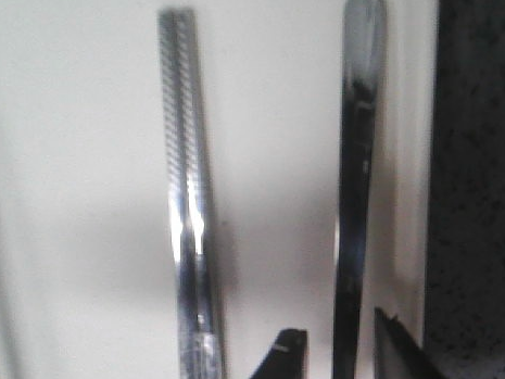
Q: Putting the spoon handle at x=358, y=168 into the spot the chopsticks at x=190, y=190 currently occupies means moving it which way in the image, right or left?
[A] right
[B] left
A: B
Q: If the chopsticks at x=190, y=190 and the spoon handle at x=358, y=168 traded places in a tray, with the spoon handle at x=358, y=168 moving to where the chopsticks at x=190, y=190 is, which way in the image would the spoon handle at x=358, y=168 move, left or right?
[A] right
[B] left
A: B
